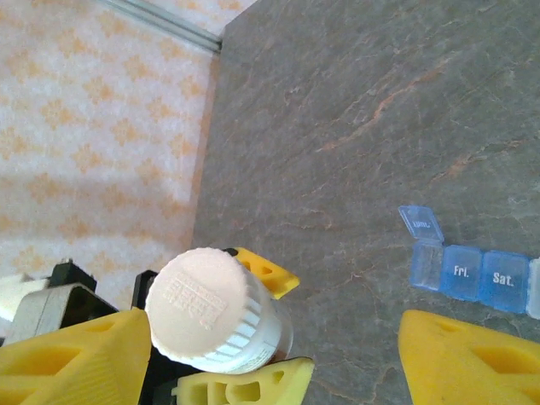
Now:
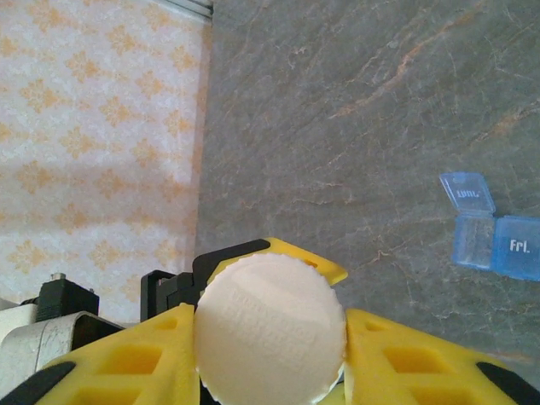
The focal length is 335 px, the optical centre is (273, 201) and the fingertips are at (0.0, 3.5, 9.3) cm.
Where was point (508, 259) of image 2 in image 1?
[453, 283]
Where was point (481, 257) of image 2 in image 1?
[435, 280]
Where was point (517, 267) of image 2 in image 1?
[459, 289]
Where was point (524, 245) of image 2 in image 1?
[464, 271]
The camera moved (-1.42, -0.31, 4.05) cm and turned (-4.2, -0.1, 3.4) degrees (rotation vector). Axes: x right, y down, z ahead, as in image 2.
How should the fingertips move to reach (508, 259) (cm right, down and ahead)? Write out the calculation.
Match in image 1: (453, 283)
Lens distortion: small
Without the rotation = (453, 283) rotated by (4.2, 0.1, -3.4) degrees = (455, 247)
Parallax in x = 455 - 508 = -53 px
Pixels from centre = 455 - 273 = 182 px
Depth = (focal length * move right - pixels from centre * move ahead) / parallax = (335 * (-1.42) - 182 * 4.05) / (-53) = (-475.7 - 737.1) / (-53) = -1212.8 / (-53) = 22.9 cm
Right of the camera: about 16.3 cm
Down from the camera: about 4.1 cm
Offset = (right, down, depth) - fingertips = (16.3, 4.1, 22.9) - (0.0, 3.5, 9.3) = (16.3, 0.6, 13.6) cm
If I closed now, would that point be between the fingertips? no
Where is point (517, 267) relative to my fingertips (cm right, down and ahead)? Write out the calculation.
Match in image 1: (459, 289)
Lens distortion: small
Without the rotation = (459, 289) rotated by (4.2, 0.1, -3.4) degrees = (461, 252)
Parallax in x = 461 - 517 = -56 px
Pixels from centre = 461 - 273 = 188 px
Depth = (focal length * move right - pixels from centre * move ahead) / parallax = (335 * (-1.42) - 188 * 4.05) / (-56) = (-475.7 - 761.4) / (-56) = -1237.1 / (-56) = 22.1 cm
Right of the camera: about 16.3 cm
Down from the camera: about 4.4 cm
Offset = (right, down, depth) - fingertips = (16.3, 4.4, 22.1) - (0.0, 3.5, 9.3) = (16.3, 0.9, 12.8) cm
If I closed now, would that point be between the fingertips? no
